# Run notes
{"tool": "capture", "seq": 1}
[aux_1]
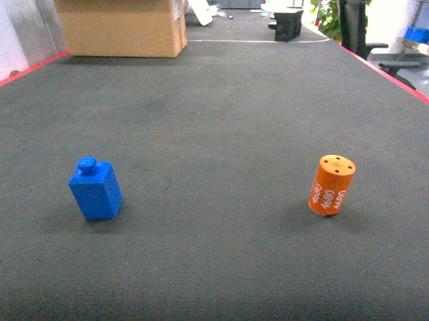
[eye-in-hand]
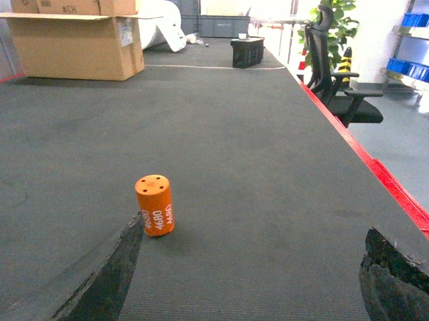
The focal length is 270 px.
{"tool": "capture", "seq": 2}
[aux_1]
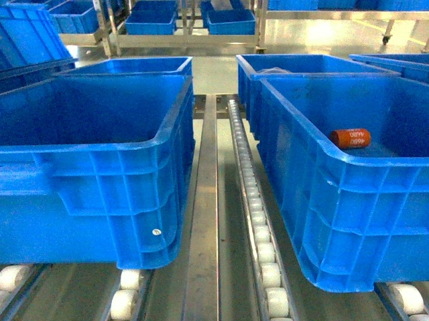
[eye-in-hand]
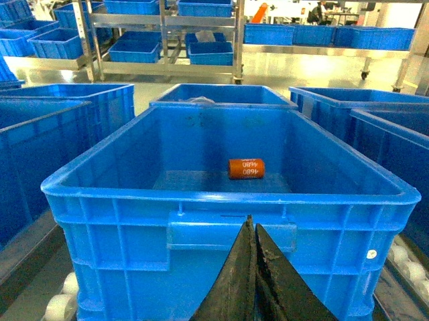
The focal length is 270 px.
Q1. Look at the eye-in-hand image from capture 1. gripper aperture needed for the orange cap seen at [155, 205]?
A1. It's about 0.043 m across.

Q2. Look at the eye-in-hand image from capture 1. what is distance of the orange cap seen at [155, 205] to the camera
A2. The orange cap seen at [155, 205] sits about 0.348 m away.

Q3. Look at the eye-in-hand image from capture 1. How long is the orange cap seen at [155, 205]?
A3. around 0.087 m

